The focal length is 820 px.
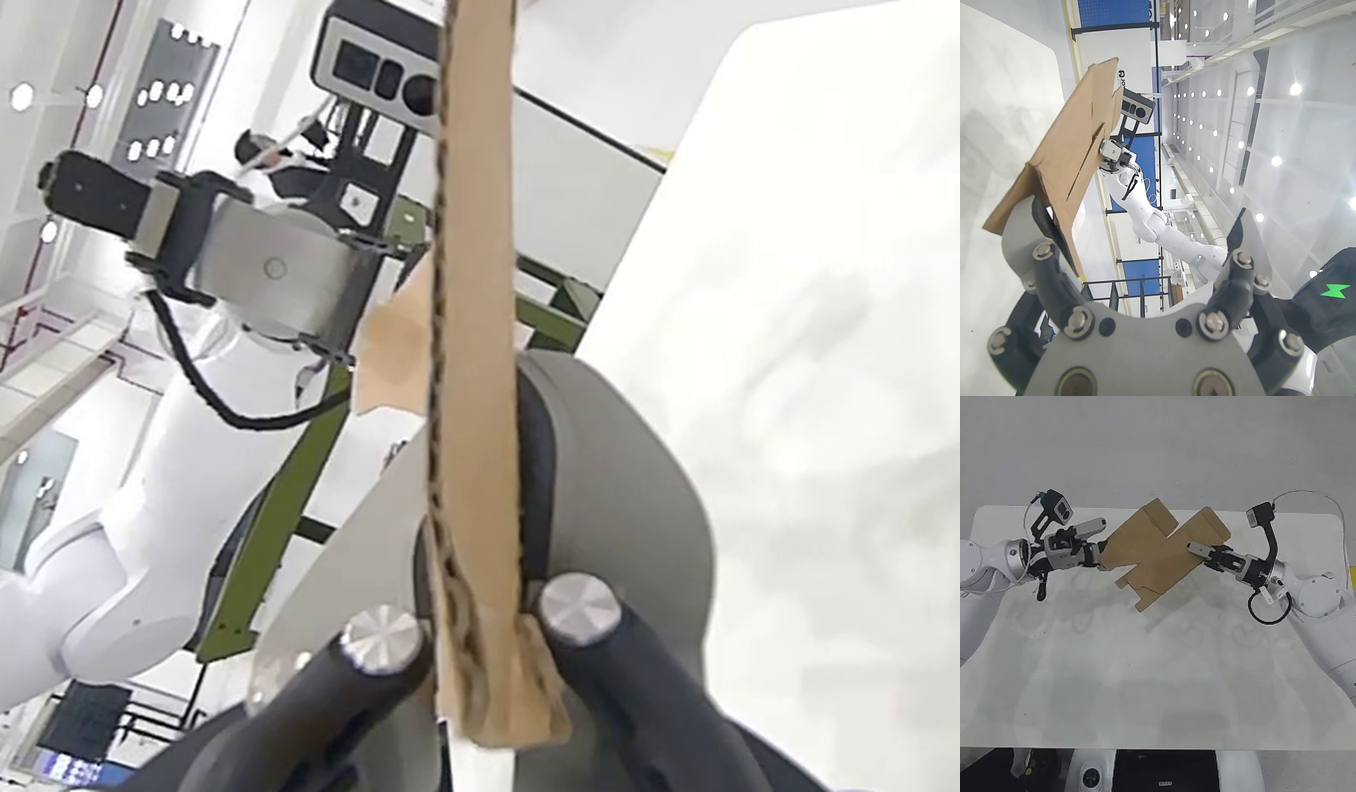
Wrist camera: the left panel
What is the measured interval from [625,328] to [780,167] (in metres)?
0.177

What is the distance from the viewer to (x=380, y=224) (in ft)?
1.279

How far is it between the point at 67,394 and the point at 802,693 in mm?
6875

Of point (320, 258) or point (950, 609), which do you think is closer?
point (950, 609)

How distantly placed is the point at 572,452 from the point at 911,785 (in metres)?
0.230

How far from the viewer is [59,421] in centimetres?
623.1

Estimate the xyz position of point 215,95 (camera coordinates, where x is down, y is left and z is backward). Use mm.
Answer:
(-2421, 2132, -6520)

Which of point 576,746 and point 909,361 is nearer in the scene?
point 576,746

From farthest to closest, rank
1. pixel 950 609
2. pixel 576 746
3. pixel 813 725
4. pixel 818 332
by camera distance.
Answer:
pixel 818 332 > pixel 813 725 > pixel 950 609 > pixel 576 746

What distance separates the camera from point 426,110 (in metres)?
0.333

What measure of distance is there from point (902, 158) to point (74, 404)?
674.9cm

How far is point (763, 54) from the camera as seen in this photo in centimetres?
55.9

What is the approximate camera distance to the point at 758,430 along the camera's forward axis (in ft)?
1.337

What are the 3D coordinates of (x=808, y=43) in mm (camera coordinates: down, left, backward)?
(-225, -206, -503)

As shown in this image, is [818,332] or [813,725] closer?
[813,725]

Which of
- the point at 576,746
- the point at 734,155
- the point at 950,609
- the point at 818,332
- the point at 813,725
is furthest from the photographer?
the point at 734,155

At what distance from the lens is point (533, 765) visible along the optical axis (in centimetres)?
9.0

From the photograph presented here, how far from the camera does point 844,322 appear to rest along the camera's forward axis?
37.1cm

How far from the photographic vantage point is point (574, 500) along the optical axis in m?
0.097

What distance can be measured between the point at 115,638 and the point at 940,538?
50.4 centimetres

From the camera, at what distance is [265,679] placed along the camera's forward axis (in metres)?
0.083

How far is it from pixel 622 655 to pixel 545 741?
0.014 meters

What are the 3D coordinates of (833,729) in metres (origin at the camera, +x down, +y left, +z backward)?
(0.122, -0.129, -0.290)
